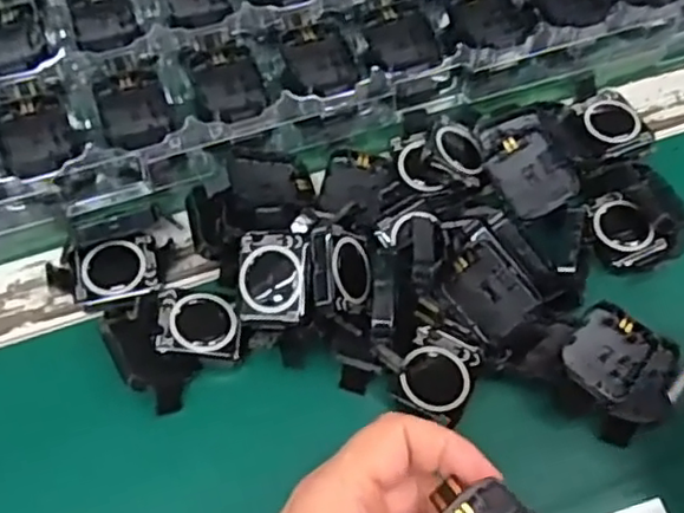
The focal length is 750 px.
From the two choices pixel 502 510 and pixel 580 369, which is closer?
pixel 502 510

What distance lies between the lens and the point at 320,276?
0.304m

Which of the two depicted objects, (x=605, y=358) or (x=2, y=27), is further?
(x=2, y=27)

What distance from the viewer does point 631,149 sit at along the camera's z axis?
1.245 feet

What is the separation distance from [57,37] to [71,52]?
0.58 inches

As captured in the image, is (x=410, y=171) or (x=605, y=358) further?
(x=410, y=171)

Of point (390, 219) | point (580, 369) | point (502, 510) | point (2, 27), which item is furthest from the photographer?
point (2, 27)

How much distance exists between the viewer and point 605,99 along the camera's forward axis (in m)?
0.396

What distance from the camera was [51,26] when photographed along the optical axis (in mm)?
389

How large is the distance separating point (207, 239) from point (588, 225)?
0.179 m

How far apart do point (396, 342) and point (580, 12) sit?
21.4cm

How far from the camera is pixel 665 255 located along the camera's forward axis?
1.142ft

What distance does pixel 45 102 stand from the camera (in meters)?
0.361

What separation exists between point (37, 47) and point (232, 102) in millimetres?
105

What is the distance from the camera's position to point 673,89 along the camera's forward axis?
410mm

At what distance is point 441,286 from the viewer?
0.316 metres

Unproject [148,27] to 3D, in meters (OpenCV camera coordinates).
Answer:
(-0.098, -0.116, 0.388)

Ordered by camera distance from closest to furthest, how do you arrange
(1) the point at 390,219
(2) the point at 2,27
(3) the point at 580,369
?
(3) the point at 580,369 < (1) the point at 390,219 < (2) the point at 2,27

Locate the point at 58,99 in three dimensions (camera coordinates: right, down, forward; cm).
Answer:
(-13.5, -7.4, 36.2)

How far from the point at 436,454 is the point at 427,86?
0.202 m

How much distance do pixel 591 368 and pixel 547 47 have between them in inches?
7.08

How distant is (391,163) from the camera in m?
0.370

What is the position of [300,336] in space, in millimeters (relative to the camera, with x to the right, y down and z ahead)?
(-17, 34, 309)
